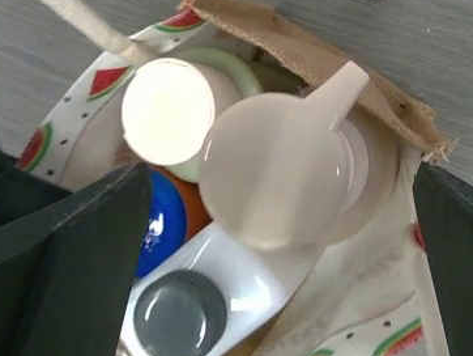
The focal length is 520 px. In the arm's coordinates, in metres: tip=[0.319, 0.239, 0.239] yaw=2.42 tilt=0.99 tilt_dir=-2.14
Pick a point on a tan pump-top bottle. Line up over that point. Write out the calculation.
Tan pump-top bottle: pixel (276, 155)
Going straight down, the gripper lands at: (288, 175)
Offset right in the picture ~ -0.003 m
Offset up in the picture ~ 0.007 m
Picture right, in the arm's axes = (cos(yaw), sin(yaw)) = (cos(2.42), sin(2.42)) = (-0.751, 0.661)
Picture up, in the arm's axes = (-sin(yaw), cos(yaw)) = (-0.661, -0.751)
Move = offset right * picture right + offset up * picture up = -0.003 * (-0.751, 0.661) + 0.007 * (-0.661, -0.751) = (-0.002, -0.007) m
New position = tip + move = (0.319, 0.239) + (-0.002, -0.007) = (0.317, 0.232) m
Length of the move = sqrt((-0.002)**2 + (-0.007)**2) = 0.007 m
Already lined up (within 0.02 m)? 0.007 < 0.02, so yes
